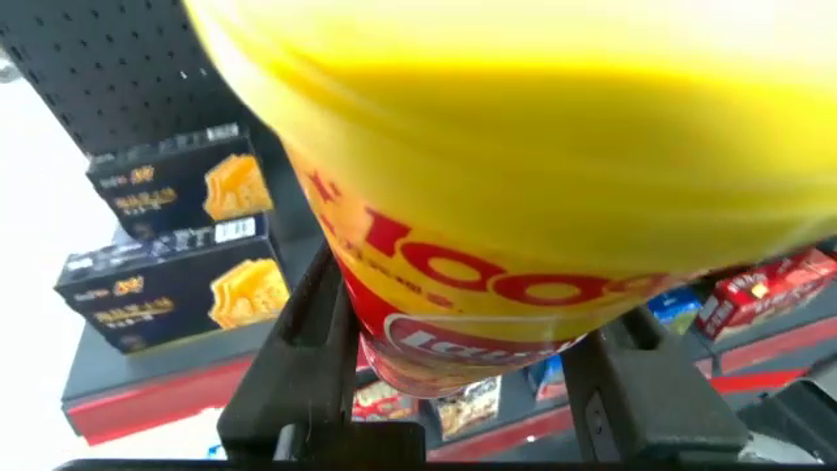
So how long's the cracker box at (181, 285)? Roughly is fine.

Best guess, 6 inches.

